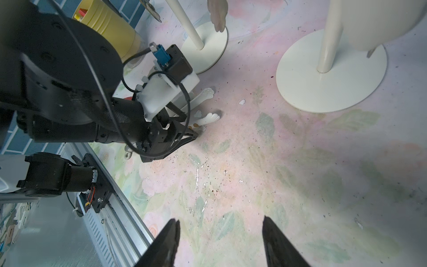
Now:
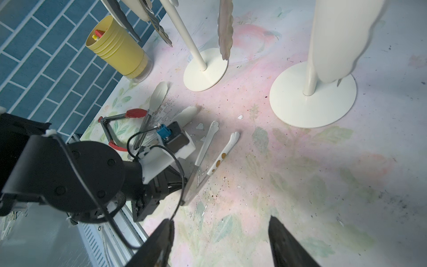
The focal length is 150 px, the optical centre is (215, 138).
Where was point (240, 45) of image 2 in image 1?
[242, 15]
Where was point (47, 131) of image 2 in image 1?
moved
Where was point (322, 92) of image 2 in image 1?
[341, 66]
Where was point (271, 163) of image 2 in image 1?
[277, 155]
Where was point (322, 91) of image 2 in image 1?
[341, 66]
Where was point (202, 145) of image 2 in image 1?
[201, 135]
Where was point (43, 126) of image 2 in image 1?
moved
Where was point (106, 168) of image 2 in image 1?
moved
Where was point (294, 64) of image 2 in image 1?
[307, 34]
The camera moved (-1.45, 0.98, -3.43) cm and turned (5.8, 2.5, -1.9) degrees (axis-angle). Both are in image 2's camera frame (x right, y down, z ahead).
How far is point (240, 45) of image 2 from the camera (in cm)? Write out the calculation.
Same point in image 1: (242, 15)
Lens distortion: small, but non-square pixels can throw off triangulation
Estimated depth ≈ 41.4 cm
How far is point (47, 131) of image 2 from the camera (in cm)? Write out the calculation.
Same point in image 1: it moved, so can't triangulate
Estimated depth ≈ 15.1 cm
